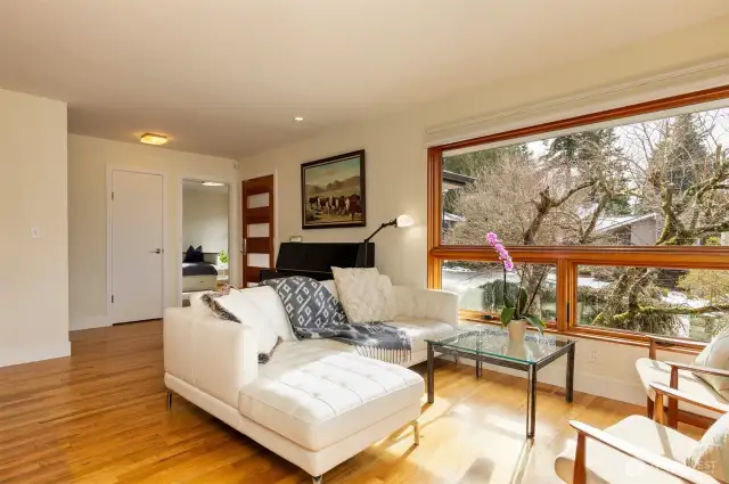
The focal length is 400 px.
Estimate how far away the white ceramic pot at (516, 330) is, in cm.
259.3
